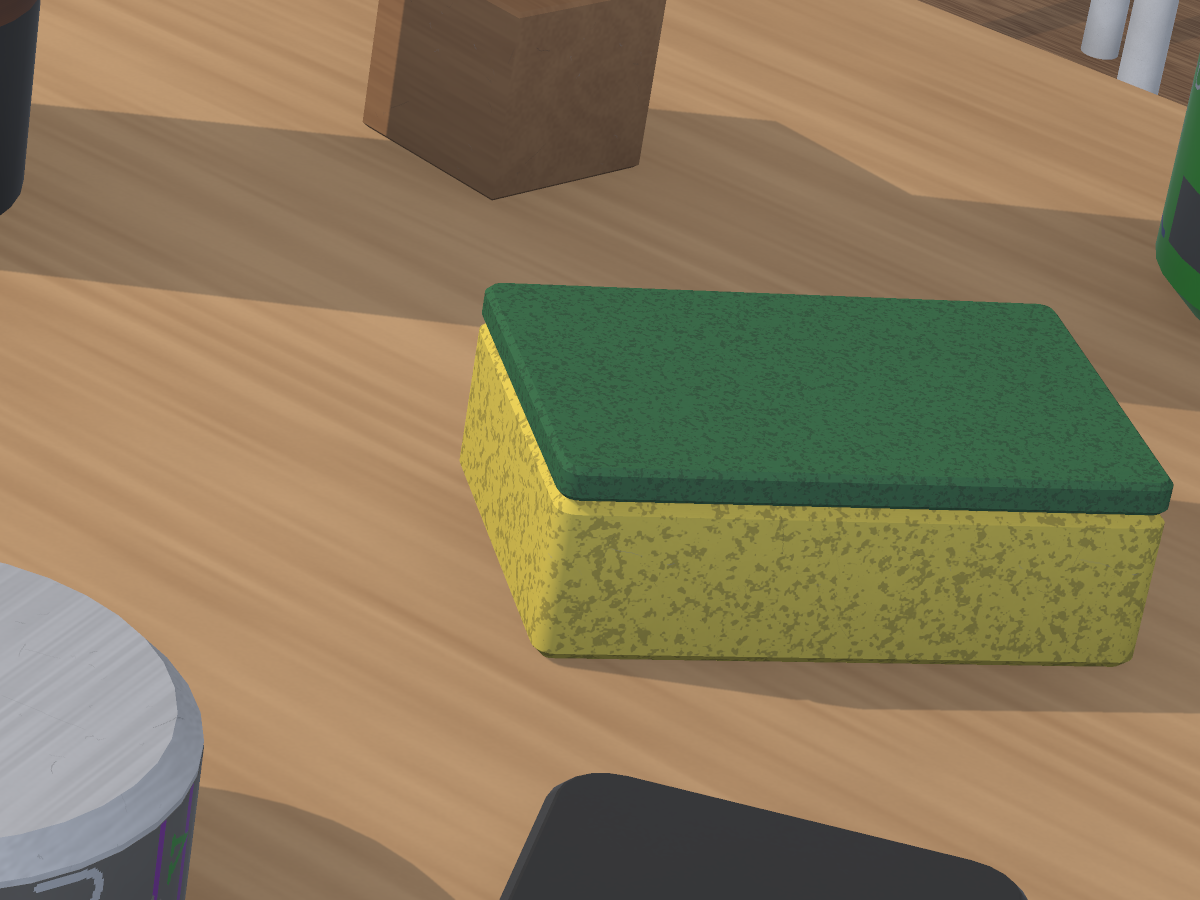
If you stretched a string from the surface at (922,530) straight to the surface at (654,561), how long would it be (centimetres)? The direct distance between the surface at (922,530) and the surface at (654,561) works out to 4.4 cm.
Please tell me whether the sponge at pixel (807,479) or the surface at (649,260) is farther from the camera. Between the sponge at pixel (807,479) and the surface at (649,260), the more distant from the lens is the surface at (649,260).
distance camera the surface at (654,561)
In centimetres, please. The surface at (654,561) appears at a camera distance of 66.2 cm.
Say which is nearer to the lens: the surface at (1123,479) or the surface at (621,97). The nearer to the camera, of the surface at (1123,479) and the surface at (621,97), is the surface at (1123,479).
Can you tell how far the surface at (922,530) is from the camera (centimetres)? The range from the camera to the surface at (922,530) is 67.0 cm.
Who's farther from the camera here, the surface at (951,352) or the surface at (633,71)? Given the surface at (951,352) and the surface at (633,71), the farther one from the lens is the surface at (633,71).
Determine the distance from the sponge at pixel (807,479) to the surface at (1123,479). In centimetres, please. Straight-line distance, the sponge at pixel (807,479) to the surface at (1123,479): 5.4 cm.
